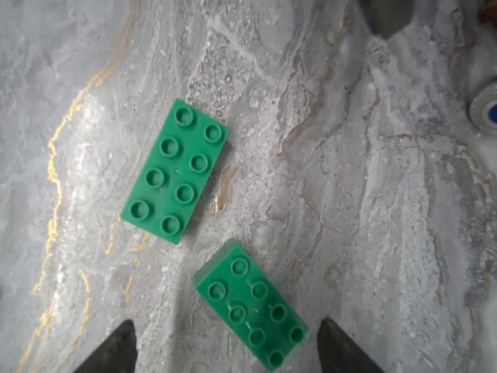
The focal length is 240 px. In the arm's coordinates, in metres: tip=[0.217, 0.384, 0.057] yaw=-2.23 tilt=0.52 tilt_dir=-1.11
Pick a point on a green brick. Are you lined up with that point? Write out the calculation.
Green brick: pixel (234, 286)
Where the gripper would land: (216, 300)
Error right in the picture ≈ 0.010 m
Error up in the picture ≈ 0.007 m
Picture right, in the arm's axes = (cos(yaw), sin(yaw)) = (cos(-2.23), sin(-2.23)) = (-0.612, -0.790)
Picture up, in the arm's axes = (-sin(yaw), cos(yaw)) = (0.790, -0.612)
Move = error right × picture right + error up × picture up = 0.010 × (-0.612, -0.790) + 0.007 × (0.790, -0.612) = (-0.001, -0.012) m
Target = tip + move = (0.217, 0.384) + (-0.001, -0.012) = (0.216, 0.372) m
Distance to move = √((-0.001)² + (-0.012)²) = 0.012 m
Lined up (within 0.02 m)? 0.012 < 0.02, so yes
